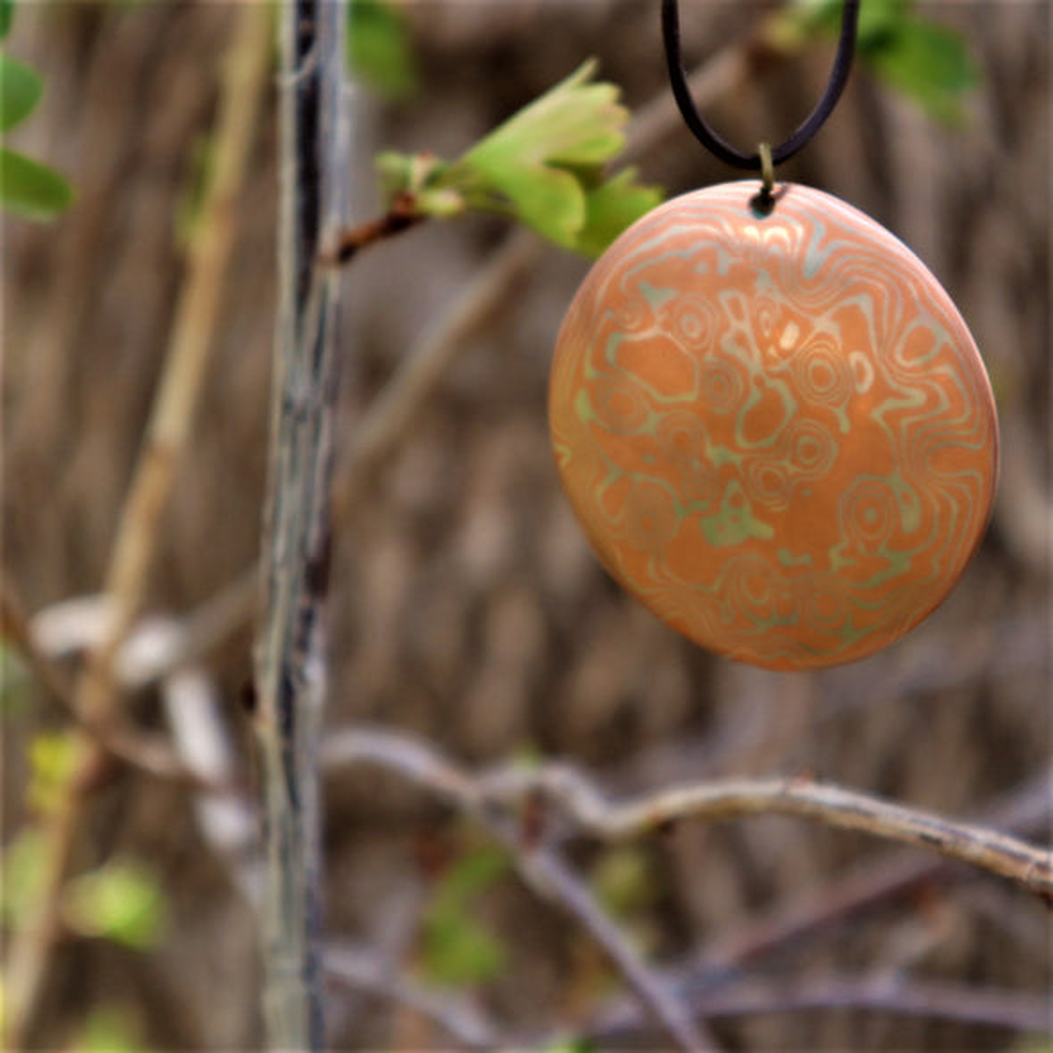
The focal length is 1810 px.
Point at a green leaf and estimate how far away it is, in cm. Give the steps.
Position in the image: (538, 170)
Edges: (384, 184), (655, 188)
Apparent span = √((655 - 384)² + (188 - 184)²) = 271 px
Physical span ≈ 2.2 cm
Distance = focal length · physical span / apparent span = 1810 · 2.2 / 271 = 14.7 cm
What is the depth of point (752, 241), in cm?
13.5
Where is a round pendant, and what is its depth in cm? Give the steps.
Position in the image: (775, 427)
Edges: (664, 206), (882, 645)
Apparent span = √((882 - 664)² + (645 - 206)²) = 490 px
Physical span ≈ 3.7 cm
Distance = focal length · physical span / apparent span = 1810 · 3.7 / 490 = 13.7 cm
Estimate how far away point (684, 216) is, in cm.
13.8
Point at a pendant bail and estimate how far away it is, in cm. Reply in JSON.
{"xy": [766, 184], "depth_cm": 13.6}
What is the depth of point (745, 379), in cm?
13.4
